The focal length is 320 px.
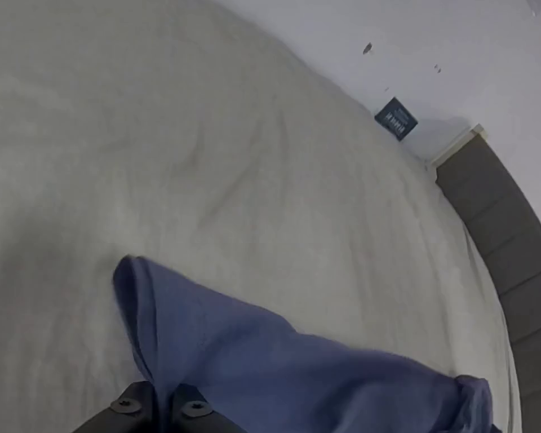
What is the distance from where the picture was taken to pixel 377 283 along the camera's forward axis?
0.399 m

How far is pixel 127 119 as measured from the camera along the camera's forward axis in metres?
0.248

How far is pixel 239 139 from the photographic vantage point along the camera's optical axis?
0.347 m

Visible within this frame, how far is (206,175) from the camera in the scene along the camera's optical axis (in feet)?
0.904

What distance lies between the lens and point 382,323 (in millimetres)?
361

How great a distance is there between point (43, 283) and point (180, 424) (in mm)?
117

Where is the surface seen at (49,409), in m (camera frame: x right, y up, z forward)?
(-0.098, -0.093, 0.107)

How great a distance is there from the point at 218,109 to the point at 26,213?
0.259 m

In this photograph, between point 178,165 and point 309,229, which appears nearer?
point 178,165

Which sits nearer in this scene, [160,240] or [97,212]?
[97,212]

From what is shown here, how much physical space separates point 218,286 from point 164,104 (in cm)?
19.1

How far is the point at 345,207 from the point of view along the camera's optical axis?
0.443m

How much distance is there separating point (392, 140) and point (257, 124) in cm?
84.3

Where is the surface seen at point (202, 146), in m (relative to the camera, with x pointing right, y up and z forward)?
(-0.062, 0.066, 0.295)

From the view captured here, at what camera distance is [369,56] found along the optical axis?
108.1 centimetres

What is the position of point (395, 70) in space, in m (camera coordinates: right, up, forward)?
(0.507, 0.545, 1.123)

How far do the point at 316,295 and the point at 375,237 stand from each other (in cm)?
20.5

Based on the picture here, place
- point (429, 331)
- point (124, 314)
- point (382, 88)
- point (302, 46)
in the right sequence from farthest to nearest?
1. point (382, 88)
2. point (302, 46)
3. point (429, 331)
4. point (124, 314)

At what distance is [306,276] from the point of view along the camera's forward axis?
29.8 cm

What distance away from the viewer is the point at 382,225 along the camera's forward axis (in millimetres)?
512

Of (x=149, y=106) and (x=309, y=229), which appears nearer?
(x=149, y=106)

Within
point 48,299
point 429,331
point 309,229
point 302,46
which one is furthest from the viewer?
point 302,46

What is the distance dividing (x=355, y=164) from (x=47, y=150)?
0.514 meters
